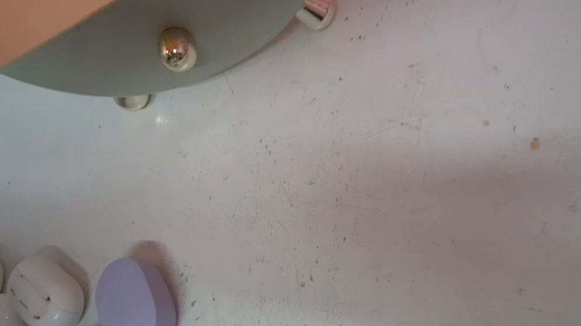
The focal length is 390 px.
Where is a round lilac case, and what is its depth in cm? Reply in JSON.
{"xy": [134, 302], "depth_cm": 24.1}
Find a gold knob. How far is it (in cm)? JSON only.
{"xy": [177, 43], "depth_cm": 23.1}
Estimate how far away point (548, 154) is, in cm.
20.6
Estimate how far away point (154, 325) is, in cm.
23.1
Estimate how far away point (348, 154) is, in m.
0.245
